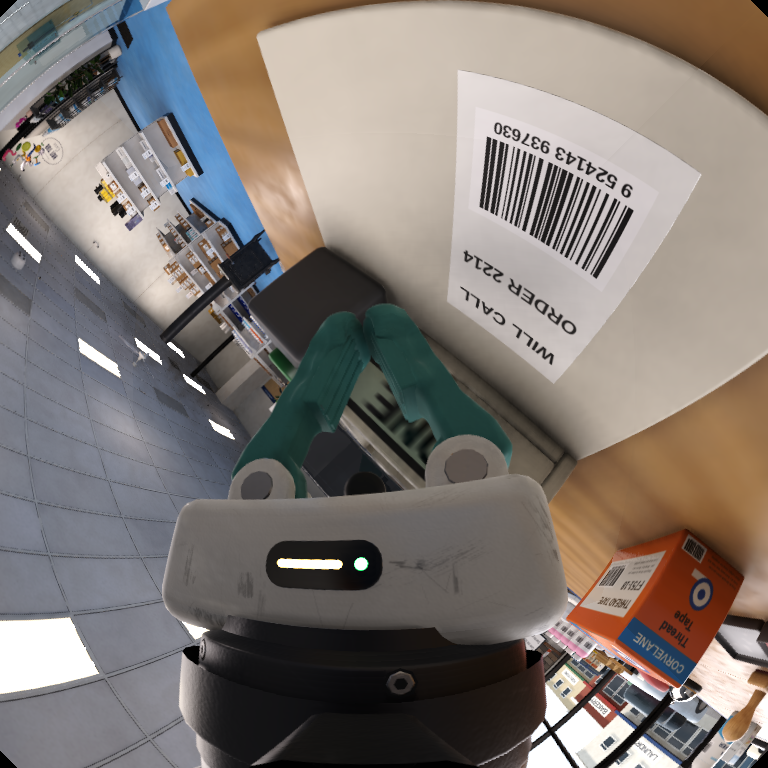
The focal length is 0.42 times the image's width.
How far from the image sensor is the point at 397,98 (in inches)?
2.74

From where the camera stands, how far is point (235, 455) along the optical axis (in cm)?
841.2

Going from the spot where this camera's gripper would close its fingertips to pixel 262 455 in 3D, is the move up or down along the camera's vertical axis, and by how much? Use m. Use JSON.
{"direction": "down", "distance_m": 0.040}

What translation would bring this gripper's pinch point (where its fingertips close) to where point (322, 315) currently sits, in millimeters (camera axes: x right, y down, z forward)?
(-27, -17, 49)

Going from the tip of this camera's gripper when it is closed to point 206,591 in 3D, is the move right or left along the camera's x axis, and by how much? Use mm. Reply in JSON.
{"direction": "left", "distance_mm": 24}

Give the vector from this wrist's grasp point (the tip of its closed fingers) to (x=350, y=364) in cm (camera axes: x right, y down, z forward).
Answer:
(-0.5, 1.4, -1.4)

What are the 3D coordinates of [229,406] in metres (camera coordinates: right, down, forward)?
(-6.291, 0.916, 11.977)

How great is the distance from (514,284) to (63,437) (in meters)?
4.642

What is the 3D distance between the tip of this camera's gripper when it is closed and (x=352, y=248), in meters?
0.078

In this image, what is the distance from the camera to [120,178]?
2943 mm

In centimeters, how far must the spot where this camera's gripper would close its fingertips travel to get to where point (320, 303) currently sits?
6.5

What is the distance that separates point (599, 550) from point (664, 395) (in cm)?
23.4

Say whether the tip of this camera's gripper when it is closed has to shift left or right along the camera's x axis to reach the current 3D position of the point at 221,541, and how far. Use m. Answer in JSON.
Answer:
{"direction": "left", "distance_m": 0.023}

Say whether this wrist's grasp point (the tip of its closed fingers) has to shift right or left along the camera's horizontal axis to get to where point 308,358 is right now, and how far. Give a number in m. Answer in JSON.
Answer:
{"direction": "left", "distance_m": 0.019}

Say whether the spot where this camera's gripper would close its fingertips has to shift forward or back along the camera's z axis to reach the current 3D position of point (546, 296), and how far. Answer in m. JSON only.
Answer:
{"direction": "back", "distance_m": 0.030}

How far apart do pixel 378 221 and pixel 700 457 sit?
0.169m

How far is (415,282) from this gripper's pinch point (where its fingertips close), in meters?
0.046

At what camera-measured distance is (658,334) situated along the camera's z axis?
6.4cm

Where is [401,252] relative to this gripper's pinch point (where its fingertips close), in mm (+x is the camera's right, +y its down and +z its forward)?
(14, -40, 18)

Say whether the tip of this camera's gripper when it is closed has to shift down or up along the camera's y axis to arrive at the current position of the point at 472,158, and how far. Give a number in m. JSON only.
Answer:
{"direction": "up", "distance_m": 0.042}
